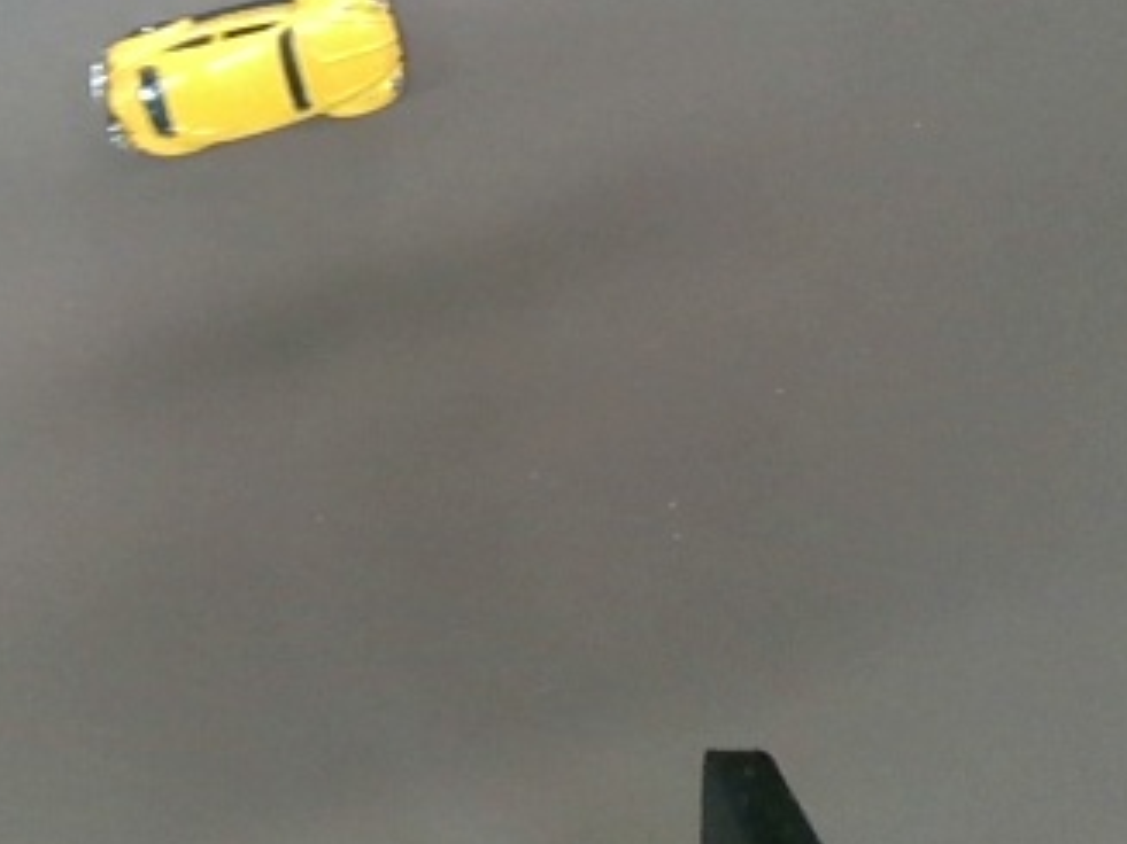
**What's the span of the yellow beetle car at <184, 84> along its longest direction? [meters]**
0.111m

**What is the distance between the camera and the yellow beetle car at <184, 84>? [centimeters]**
46.3cm

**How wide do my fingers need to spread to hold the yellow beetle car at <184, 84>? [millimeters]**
45mm

